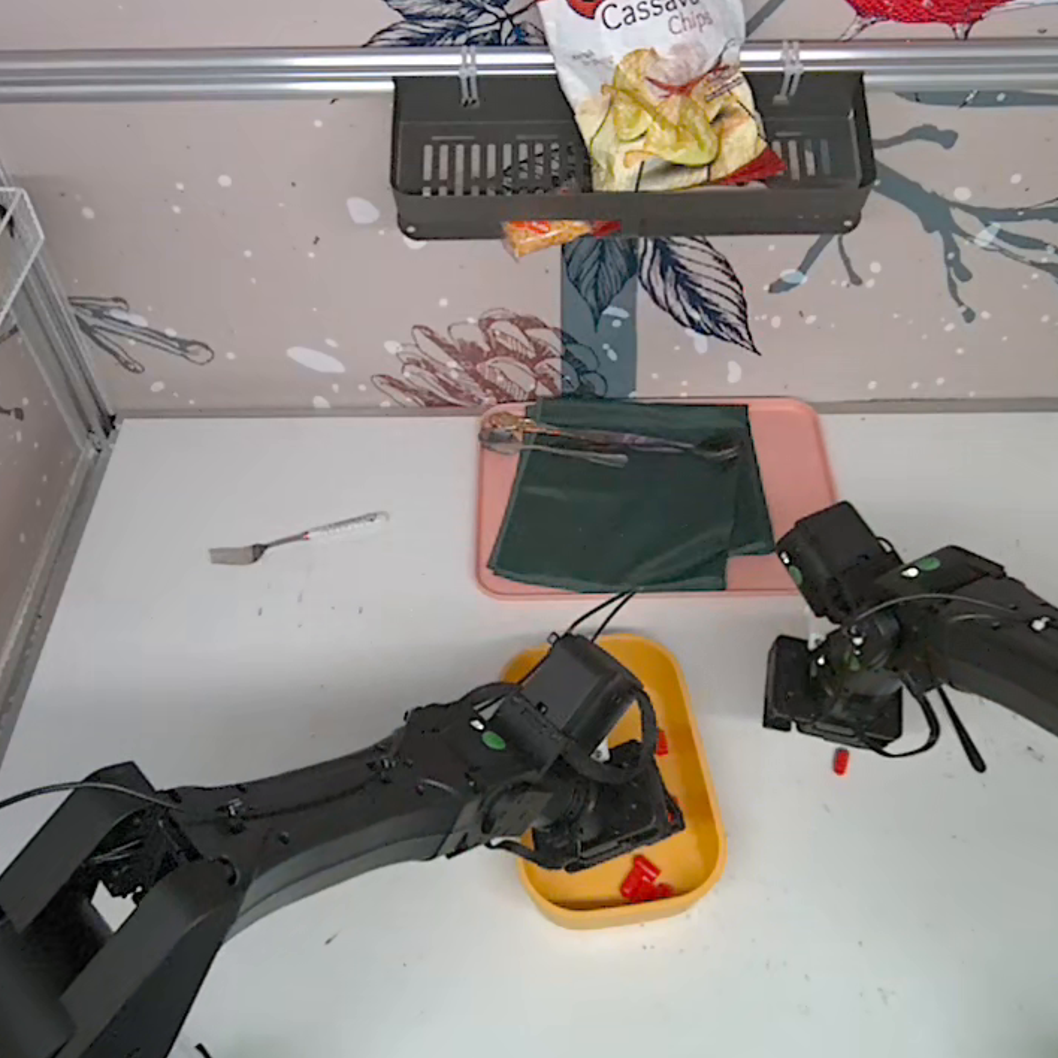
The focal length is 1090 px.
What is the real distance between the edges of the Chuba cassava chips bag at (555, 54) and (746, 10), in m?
0.16
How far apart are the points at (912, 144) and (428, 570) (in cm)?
63.3
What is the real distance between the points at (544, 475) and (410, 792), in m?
0.64
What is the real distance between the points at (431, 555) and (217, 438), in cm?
31.3
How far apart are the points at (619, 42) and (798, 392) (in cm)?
52.1
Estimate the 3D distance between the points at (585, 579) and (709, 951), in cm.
36.7
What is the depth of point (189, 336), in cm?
121.1
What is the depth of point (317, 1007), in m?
0.84
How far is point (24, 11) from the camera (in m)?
0.92
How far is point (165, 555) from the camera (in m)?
1.11
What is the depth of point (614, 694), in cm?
70.0
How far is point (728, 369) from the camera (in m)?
1.26
